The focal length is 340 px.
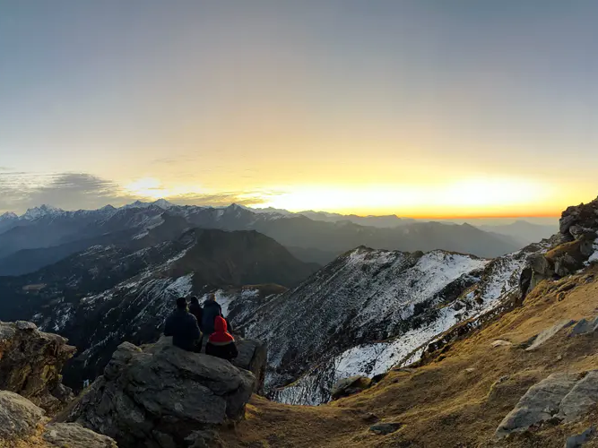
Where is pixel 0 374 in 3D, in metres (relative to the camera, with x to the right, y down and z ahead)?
(-19.10, 9.67, 21.10)

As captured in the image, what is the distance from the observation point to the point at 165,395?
14.3 metres

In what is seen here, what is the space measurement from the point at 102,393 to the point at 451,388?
17.1 meters

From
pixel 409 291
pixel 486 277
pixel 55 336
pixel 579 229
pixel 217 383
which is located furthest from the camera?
pixel 409 291

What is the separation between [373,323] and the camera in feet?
229

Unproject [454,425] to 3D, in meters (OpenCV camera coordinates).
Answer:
(5.75, 7.50, 12.69)

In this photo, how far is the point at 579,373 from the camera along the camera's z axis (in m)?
12.4

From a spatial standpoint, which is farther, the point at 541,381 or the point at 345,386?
the point at 345,386

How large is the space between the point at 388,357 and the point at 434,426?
1450 inches

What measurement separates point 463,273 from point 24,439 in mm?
76939

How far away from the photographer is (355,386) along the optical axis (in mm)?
26712

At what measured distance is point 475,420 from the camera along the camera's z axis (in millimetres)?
12432

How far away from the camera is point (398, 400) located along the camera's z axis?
18.2 meters

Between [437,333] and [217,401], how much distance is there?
137 ft

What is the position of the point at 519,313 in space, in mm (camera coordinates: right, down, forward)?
(17994, 7320, 28027)

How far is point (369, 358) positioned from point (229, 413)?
128ft

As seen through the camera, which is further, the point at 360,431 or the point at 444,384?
the point at 444,384

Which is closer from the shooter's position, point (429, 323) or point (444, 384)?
point (444, 384)

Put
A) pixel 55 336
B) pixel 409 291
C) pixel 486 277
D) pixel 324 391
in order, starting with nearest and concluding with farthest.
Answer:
pixel 55 336 < pixel 324 391 < pixel 486 277 < pixel 409 291

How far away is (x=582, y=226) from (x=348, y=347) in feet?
141

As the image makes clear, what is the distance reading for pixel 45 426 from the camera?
34.7 ft

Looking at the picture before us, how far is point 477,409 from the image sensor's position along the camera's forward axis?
1304 centimetres

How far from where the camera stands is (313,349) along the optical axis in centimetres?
7432
